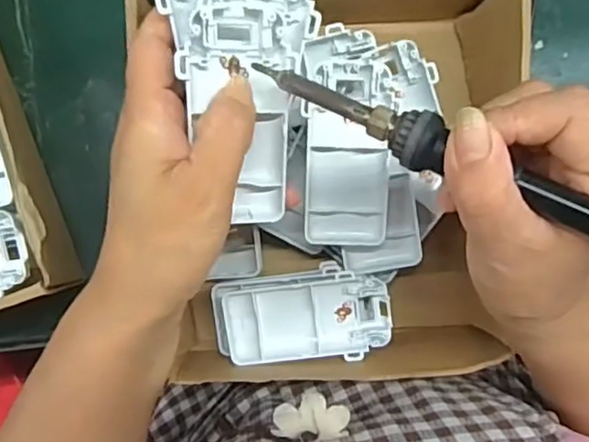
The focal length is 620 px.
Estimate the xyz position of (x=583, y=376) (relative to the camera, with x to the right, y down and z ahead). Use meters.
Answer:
(0.147, 0.079, 0.304)

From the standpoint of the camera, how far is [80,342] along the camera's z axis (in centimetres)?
28.7

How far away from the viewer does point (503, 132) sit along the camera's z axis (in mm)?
242

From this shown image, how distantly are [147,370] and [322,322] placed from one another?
110 millimetres

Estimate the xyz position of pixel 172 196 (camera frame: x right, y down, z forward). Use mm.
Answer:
(-50, -8, 259)

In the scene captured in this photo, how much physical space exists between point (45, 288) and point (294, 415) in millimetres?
146

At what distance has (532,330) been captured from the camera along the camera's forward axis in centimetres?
29.5

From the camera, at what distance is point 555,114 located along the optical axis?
0.767 feet

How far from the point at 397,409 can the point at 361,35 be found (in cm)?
21.5

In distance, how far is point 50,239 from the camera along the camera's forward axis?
33.2 centimetres

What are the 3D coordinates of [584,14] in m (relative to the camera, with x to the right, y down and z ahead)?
(0.181, -0.125, 0.413)

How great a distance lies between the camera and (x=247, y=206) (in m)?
0.314

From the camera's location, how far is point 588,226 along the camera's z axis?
0.789ft

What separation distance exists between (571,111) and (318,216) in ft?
0.497

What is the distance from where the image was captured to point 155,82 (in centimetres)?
28.0

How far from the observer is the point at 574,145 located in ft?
0.772
